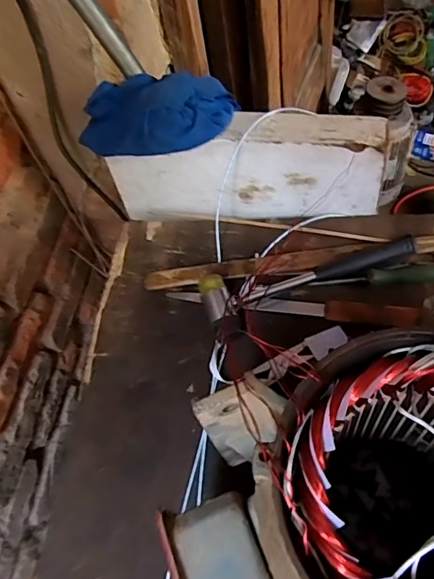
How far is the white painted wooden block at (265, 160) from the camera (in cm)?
63.1
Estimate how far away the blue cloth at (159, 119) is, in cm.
58.4
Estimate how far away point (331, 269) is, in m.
0.573
